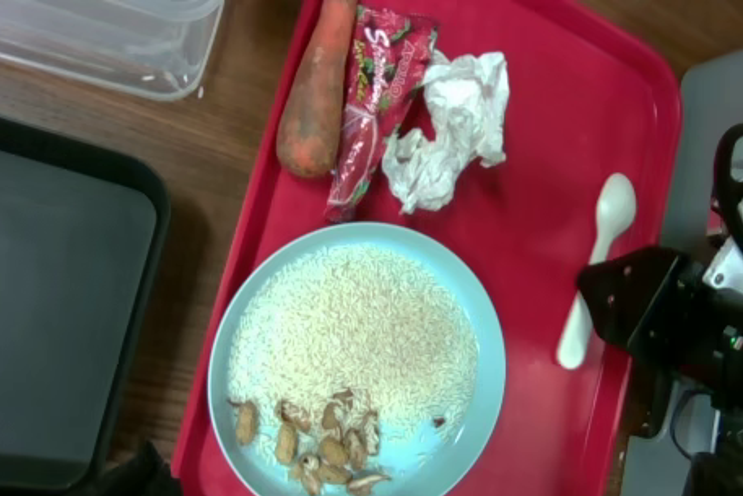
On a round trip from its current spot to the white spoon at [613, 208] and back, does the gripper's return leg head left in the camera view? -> yes
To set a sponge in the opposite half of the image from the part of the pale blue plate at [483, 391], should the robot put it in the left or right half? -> left
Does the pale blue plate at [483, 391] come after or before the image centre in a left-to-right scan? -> after
